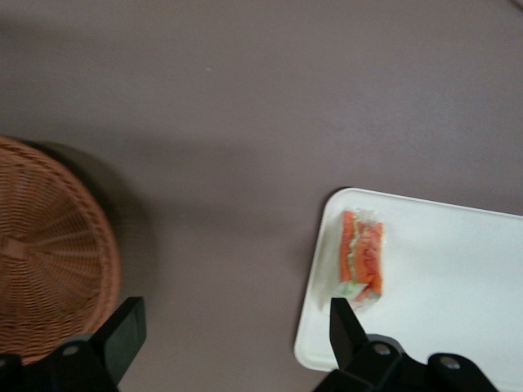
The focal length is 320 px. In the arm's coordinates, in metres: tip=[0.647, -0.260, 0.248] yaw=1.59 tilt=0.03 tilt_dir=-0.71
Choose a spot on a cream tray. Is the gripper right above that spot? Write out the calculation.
Cream tray: pixel (457, 269)
Going straight down, the gripper lands at: (257, 204)
Gap right in the picture ≈ 0.264 m
Gap up in the picture ≈ -0.092 m
Picture right, in the arm's axes = (cos(yaw), sin(yaw)) = (cos(1.59), sin(1.59)) = (-0.019, 1.000)
Picture up, in the arm's axes = (-sin(yaw), cos(yaw)) = (-1.000, -0.019)
Move = gap right × picture right + gap up × picture up = 0.264 × (-0.019, 1.000) + (-0.092) × (-1.000, -0.019) = (0.087, 0.266) m
Goal = tip + move = (0.647, -0.260) + (0.087, 0.266) = (0.734, 0.006) m
Length of the move = √(0.087² + 0.266²) = 0.280 m
Lined up (within 0.02 m)? 0.280 ≥ 0.02, so no
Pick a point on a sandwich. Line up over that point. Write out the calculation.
Sandwich: pixel (361, 260)
Going straight down, the gripper lands at: (257, 204)
Gap right in the picture ≈ 0.130 m
Gap up in the picture ≈ -0.069 m
Picture right, in the arm's axes = (cos(yaw), sin(yaw)) = (cos(1.59), sin(1.59)) = (-0.019, 1.000)
Picture up, in the arm's axes = (-sin(yaw), cos(yaw)) = (-1.000, -0.019)
Move = gap right × picture right + gap up × picture up = 0.130 × (-0.019, 1.000) + (-0.069) × (-1.000, -0.019) = (0.067, 0.131) m
Goal = tip + move = (0.647, -0.260) + (0.067, 0.131) = (0.714, -0.129) m
Length of the move = √(0.067² + 0.131²) = 0.147 m
Lined up already (within 0.02 m)? 0.147 ≥ 0.02, so no
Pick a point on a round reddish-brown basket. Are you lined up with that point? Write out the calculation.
Round reddish-brown basket: pixel (41, 261)
Going straight down, the gripper lands at: (257, 204)
Gap right in the picture ≈ -0.283 m
Gap up in the picture ≈ -0.072 m
Picture right, in the arm's axes = (cos(yaw), sin(yaw)) = (cos(1.59), sin(1.59)) = (-0.019, 1.000)
Picture up, in the arm's axes = (-sin(yaw), cos(yaw)) = (-1.000, -0.019)
Move = gap right × picture right + gap up × picture up = -0.283 × (-0.019, 1.000) + (-0.072) × (-1.000, -0.019) = (0.077, -0.282) m
Goal = tip + move = (0.647, -0.260) + (0.077, -0.282) = (0.724, -0.542) m
Length of the move = √(0.077² + (-0.282)²) = 0.292 m
Lined up (within 0.02 m)? 0.292 ≥ 0.02, so no
